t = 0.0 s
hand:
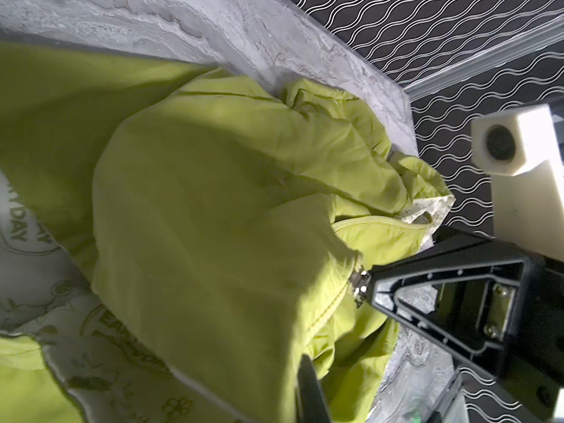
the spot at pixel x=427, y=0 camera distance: 53 cm.
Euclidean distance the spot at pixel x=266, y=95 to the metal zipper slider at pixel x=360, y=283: 23 cm.
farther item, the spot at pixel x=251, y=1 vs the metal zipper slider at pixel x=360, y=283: The spot at pixel x=251, y=1.
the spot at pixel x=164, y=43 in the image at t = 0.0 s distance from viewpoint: 29 cm.
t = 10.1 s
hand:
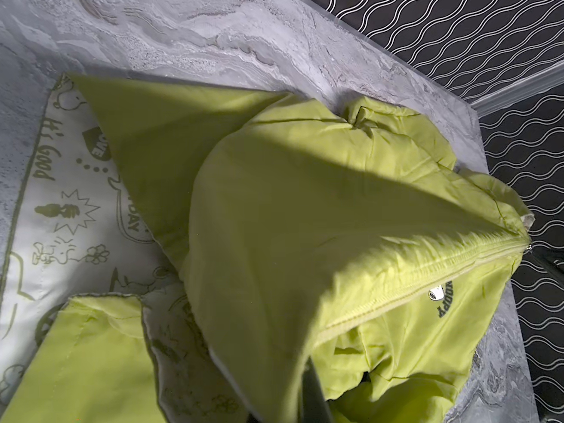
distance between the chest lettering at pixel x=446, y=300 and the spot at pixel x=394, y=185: 14 cm.
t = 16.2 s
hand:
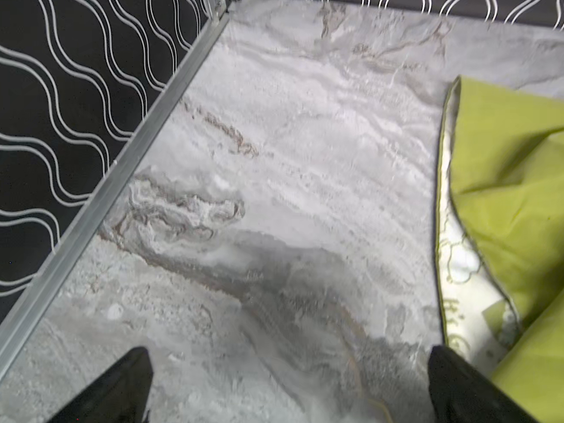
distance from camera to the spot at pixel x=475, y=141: 24 cm.
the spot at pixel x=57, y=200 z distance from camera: 27 cm.
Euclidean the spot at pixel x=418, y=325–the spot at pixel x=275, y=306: 9 cm.
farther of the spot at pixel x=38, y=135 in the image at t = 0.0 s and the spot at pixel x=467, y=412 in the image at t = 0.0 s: The spot at pixel x=467, y=412 in the image at t = 0.0 s.
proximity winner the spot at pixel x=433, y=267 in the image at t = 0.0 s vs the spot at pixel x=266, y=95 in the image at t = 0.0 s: The spot at pixel x=433, y=267 in the image at t = 0.0 s.
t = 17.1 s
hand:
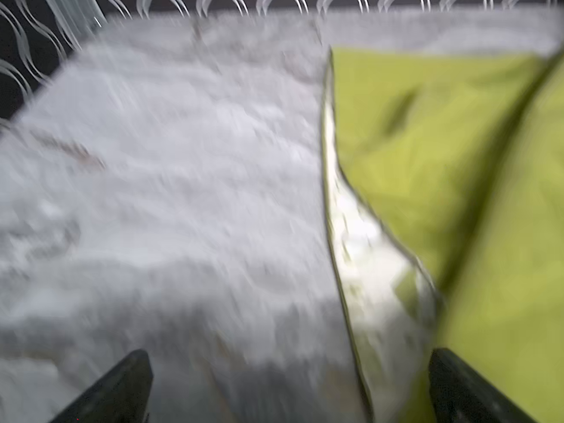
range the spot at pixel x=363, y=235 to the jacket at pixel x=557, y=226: 9 cm.
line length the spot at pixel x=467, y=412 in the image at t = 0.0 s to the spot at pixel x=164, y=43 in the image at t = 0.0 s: 99 cm.
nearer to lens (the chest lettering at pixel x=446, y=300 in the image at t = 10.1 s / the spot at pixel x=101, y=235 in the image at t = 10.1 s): The spot at pixel x=101, y=235 in the image at t = 10.1 s.
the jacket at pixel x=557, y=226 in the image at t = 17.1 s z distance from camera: 12 cm.
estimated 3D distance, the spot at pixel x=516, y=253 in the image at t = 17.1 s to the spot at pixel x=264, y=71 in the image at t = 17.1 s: 24 cm.
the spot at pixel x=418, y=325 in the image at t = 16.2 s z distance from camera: 19 cm.
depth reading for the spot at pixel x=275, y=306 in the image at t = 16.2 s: 20 cm.
